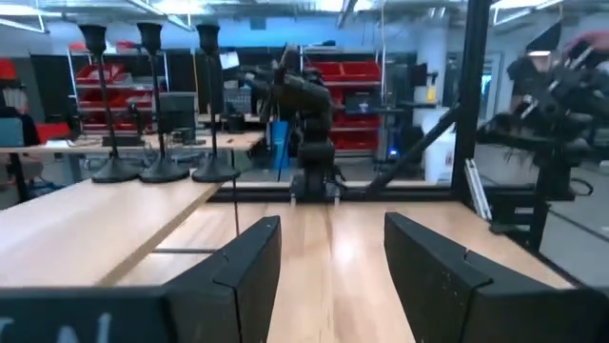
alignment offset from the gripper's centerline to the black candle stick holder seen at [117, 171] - left: 27.7 cm / down: 8.8 cm
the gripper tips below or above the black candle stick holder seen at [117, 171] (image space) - below
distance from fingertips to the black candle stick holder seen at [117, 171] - 42.2 cm
